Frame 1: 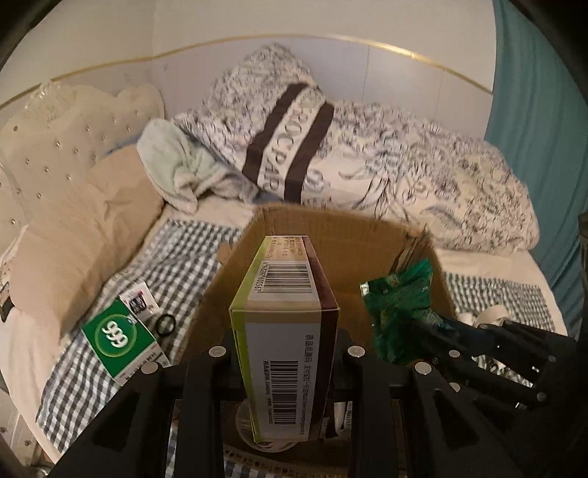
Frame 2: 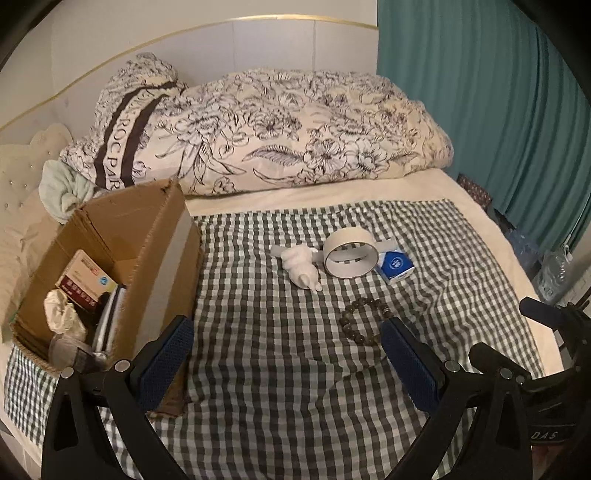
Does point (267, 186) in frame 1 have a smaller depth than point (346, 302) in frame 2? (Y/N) N.
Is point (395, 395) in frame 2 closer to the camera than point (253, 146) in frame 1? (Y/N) Y.
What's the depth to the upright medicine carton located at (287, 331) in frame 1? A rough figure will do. About 61 millimeters.
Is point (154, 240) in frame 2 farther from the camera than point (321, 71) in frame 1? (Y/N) N.
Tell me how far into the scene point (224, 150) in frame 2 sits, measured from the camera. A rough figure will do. About 444 millimeters.
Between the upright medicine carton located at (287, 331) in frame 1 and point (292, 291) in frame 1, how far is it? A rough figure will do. About 14 millimeters.
